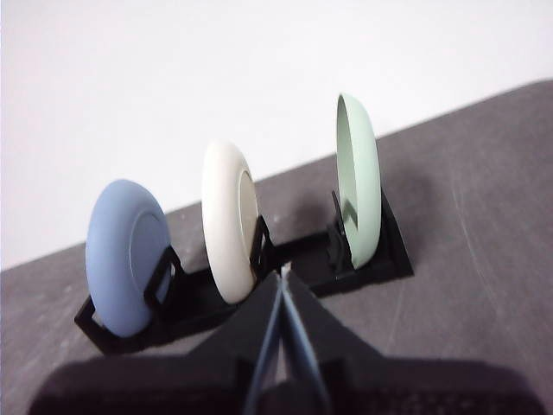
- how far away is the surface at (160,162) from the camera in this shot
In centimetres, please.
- 81.8 centimeters.
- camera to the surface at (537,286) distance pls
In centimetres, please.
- 36.7 centimeters.
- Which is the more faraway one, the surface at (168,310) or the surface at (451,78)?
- The surface at (451,78).
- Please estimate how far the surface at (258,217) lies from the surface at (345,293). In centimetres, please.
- 15.4 centimeters.
